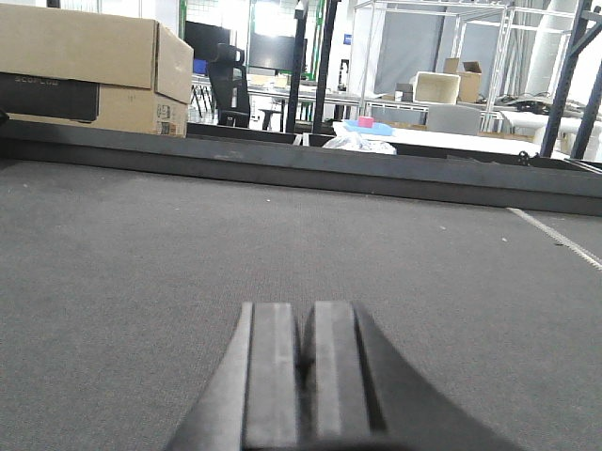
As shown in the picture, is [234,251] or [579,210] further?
[579,210]

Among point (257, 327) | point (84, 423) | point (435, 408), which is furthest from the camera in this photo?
point (84, 423)

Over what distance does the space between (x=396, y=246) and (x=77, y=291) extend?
0.408 m

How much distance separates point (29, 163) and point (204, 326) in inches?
26.23

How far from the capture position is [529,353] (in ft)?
1.418

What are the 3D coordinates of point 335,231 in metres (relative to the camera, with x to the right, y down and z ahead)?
(0.051, 0.032, 0.695)

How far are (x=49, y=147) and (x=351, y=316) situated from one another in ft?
3.124

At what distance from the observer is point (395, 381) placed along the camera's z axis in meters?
0.083

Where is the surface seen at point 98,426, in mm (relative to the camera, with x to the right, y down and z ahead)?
(-130, 138, 301)

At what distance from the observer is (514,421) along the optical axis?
1.132 feet

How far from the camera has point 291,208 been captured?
78.2 cm

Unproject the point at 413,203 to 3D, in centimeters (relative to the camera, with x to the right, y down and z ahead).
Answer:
(21.4, -1.3, 89.0)

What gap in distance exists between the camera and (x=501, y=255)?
2.207 feet

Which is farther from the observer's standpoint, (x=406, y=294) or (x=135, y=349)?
(x=406, y=294)

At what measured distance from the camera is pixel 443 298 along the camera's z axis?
52.2 centimetres

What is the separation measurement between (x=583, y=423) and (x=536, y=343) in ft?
0.352

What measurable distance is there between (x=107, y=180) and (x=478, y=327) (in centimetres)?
65.9

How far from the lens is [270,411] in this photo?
0.257 feet

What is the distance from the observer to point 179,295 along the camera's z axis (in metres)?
0.471

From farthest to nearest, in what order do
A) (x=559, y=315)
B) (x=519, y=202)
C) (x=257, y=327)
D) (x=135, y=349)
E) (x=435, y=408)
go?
1. (x=519, y=202)
2. (x=559, y=315)
3. (x=135, y=349)
4. (x=257, y=327)
5. (x=435, y=408)

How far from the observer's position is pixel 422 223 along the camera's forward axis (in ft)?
2.544

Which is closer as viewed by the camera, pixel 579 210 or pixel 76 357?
pixel 76 357

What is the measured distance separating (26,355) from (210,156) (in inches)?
22.88
